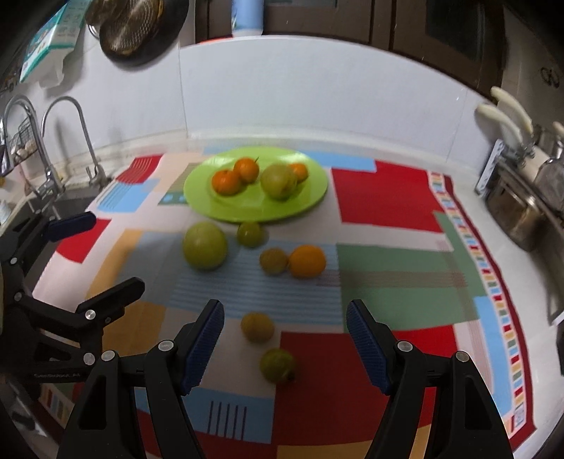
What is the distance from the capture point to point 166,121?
0.366 m

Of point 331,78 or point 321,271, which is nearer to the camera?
point 321,271

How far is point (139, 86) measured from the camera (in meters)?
0.293

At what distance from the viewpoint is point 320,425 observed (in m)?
0.120

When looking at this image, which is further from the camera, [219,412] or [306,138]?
[306,138]

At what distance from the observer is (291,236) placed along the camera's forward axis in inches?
10.09

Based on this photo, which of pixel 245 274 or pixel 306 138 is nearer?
pixel 245 274

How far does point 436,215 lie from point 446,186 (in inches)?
5.28

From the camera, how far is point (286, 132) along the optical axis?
38.5cm

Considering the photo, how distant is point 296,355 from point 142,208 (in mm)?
305

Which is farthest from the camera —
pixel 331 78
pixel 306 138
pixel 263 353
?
pixel 306 138

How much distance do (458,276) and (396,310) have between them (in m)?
0.123

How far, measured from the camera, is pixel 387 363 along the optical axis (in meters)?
0.065

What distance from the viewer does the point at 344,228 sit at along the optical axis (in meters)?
0.270

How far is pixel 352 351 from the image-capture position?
164 millimetres

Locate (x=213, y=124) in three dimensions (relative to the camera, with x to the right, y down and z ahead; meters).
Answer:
(-0.145, -0.241, 0.377)

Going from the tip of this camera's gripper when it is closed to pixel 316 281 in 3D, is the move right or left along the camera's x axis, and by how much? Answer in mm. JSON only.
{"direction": "right", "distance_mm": 31}

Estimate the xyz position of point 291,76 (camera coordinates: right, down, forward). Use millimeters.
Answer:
(12, -296, 304)

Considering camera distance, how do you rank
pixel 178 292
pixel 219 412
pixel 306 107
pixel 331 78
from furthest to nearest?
1. pixel 306 107
2. pixel 331 78
3. pixel 178 292
4. pixel 219 412

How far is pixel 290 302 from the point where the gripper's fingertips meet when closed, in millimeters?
71

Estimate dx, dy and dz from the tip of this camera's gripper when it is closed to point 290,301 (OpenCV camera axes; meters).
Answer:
(0.004, 0.018, 0.068)

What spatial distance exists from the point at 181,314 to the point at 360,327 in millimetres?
163

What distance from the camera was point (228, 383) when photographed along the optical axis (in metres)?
0.142

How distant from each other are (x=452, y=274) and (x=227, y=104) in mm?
469

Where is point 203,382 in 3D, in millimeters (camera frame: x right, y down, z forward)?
(-65, 112, 140)

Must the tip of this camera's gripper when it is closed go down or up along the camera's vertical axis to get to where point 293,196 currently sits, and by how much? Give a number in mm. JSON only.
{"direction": "up", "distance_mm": 101}

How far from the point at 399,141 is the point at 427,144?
2.82 inches
